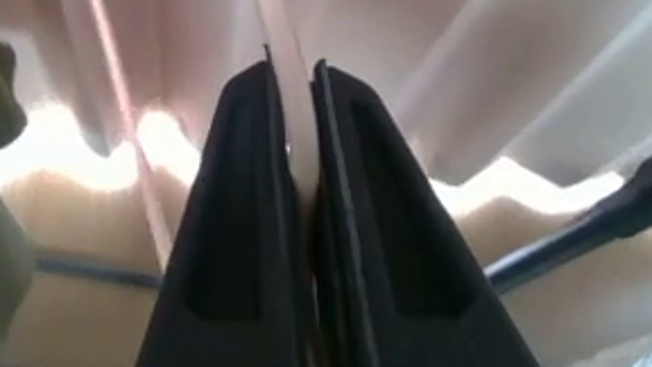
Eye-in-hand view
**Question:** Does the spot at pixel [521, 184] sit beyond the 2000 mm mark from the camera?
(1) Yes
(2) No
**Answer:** 2

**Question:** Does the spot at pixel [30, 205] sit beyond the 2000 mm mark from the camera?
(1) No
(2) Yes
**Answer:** 1

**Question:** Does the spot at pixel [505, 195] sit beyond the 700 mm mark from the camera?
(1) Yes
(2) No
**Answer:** 1

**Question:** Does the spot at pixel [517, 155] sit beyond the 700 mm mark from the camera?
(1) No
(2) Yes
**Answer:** 2

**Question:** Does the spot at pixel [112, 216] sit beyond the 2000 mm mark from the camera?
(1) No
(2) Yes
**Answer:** 1

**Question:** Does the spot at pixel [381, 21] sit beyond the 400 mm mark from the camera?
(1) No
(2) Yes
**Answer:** 2

